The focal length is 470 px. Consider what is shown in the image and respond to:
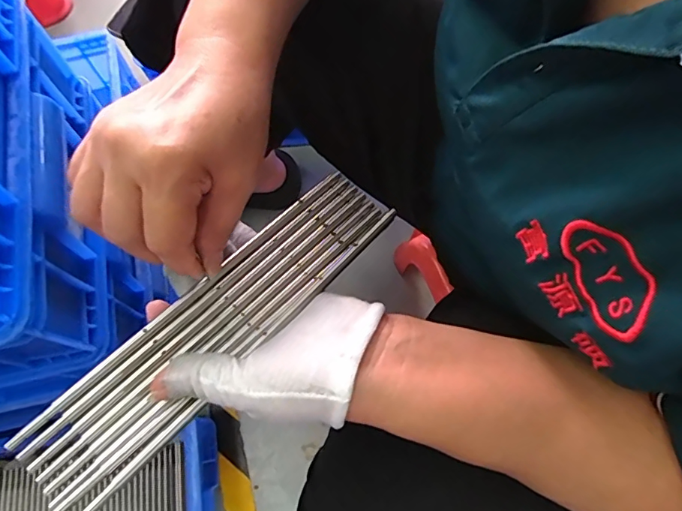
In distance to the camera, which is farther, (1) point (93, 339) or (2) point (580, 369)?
(1) point (93, 339)

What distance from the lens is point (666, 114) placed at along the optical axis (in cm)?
14.5

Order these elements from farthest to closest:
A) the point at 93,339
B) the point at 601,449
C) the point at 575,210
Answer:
1. the point at 93,339
2. the point at 601,449
3. the point at 575,210

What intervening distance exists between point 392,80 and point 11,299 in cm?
33.3

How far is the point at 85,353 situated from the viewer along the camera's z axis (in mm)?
388

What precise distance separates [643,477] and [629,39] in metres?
0.21

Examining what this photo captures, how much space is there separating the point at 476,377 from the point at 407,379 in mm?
37

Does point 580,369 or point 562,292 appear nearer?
point 562,292

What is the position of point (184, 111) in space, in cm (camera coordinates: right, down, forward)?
(-7.6, -7.0, 23.1)

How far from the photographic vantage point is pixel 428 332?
0.25 m

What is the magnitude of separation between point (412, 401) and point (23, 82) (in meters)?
0.37

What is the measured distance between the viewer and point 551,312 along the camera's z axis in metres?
0.22

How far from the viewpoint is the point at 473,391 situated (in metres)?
0.24

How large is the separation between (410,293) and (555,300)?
48.5 centimetres

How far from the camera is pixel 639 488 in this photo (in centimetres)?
23.3

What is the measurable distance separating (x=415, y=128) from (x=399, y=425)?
0.905 feet

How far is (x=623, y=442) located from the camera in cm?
23.3

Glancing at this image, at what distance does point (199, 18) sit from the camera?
0.26m

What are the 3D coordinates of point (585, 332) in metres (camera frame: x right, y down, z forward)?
(0.103, 0.033, 0.196)

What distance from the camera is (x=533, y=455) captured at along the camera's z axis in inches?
9.31

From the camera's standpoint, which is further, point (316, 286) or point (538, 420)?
point (316, 286)

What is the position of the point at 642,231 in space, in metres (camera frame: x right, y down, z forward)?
(0.104, -0.008, 0.162)

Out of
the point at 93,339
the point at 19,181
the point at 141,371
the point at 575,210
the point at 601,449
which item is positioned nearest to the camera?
the point at 575,210
